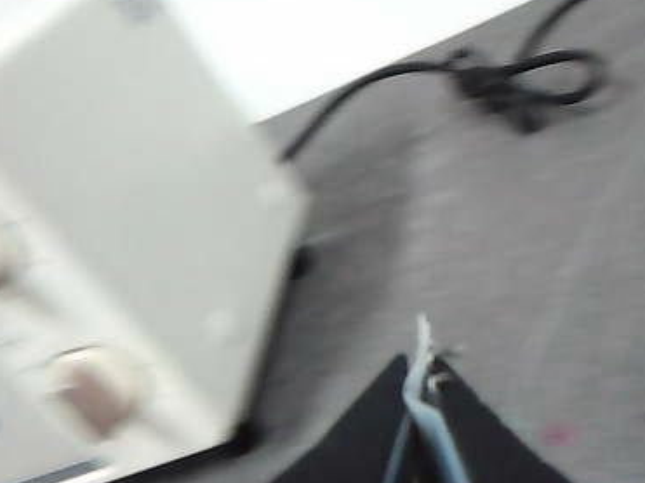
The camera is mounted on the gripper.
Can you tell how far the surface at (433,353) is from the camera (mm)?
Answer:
357 millimeters
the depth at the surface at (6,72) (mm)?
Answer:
306 millimeters
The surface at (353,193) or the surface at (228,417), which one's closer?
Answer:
the surface at (228,417)
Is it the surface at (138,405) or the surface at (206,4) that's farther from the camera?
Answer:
the surface at (206,4)
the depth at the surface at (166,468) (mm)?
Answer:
403 millimeters
